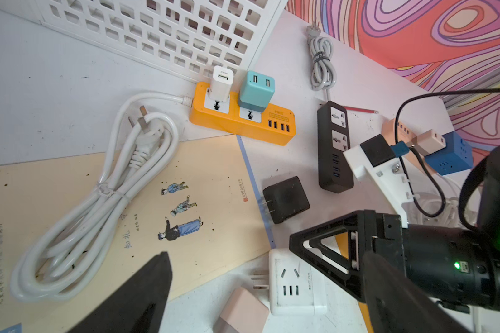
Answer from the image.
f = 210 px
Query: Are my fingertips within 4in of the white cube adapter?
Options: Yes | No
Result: No
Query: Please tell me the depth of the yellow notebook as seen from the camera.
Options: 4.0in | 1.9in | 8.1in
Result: 8.1in
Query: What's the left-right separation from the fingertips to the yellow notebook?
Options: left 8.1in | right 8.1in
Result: left 8.1in
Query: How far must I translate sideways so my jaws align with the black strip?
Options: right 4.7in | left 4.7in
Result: right 4.7in
